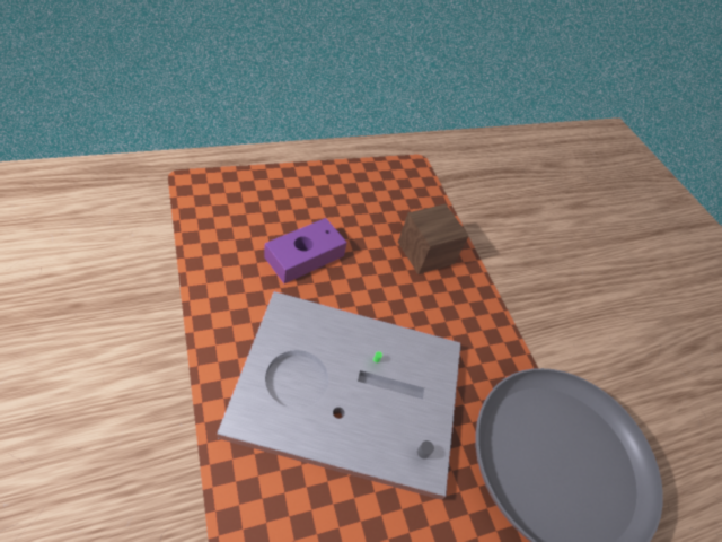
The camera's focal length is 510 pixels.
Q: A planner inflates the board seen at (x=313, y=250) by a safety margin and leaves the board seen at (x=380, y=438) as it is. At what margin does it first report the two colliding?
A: 0.017 meters
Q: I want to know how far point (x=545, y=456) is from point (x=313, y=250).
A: 0.246 meters
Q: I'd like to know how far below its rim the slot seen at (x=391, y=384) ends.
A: 0.008 meters
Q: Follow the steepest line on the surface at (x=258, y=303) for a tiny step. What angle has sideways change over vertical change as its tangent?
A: 90 deg
